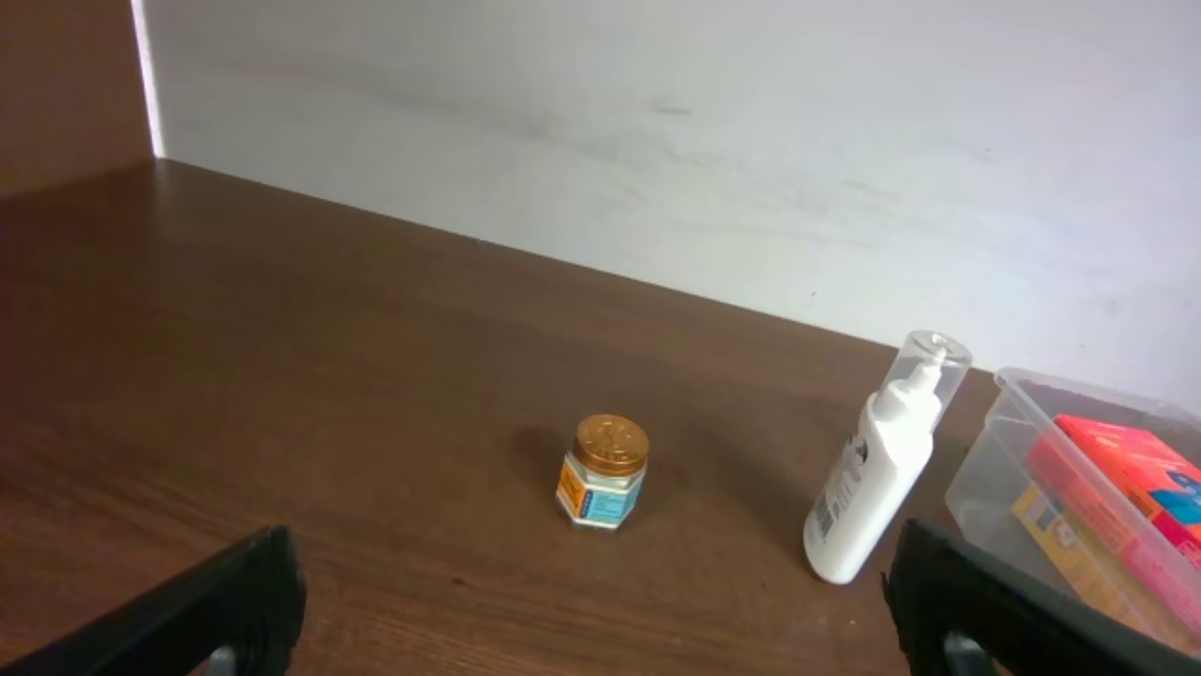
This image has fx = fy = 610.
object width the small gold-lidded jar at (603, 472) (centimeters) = 3.9
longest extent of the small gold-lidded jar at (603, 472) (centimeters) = 5.8
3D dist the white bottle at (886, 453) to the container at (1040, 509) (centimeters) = 12.6
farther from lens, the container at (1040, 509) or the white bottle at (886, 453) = container
